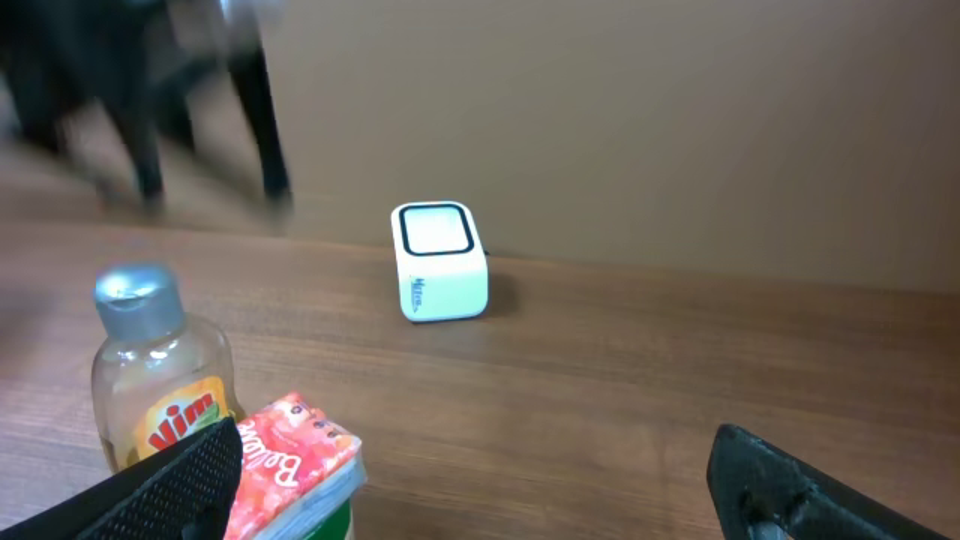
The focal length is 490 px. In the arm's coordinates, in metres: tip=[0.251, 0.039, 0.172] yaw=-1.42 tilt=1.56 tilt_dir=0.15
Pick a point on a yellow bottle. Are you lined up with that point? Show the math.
Yellow bottle: at (161, 380)
Where the gripper would land if lowered straight down: below the image
Error right in the image ≈ -0.140 m
Error up in the image ≈ 0.103 m
Image right, in the arm's axes = (cos(yaw), sin(yaw)) = (cos(-1.42), sin(-1.42)) = (0.150, -0.989)
Image up, in the arm's axes = (-sin(yaw), cos(yaw)) = (0.989, 0.150)
Move = error right * image right + error up * image up = -0.140 * (0.150, -0.989) + 0.103 * (0.989, 0.150) = (0.081, 0.154) m
Goal = tip + move = (0.251, 0.039) + (0.081, 0.154) = (0.332, 0.193) m
Length of the move = sqrt(0.081^2 + 0.154^2) = 0.174 m
Lined up (within 0.02 m)? 0.174 >= 0.02, so no
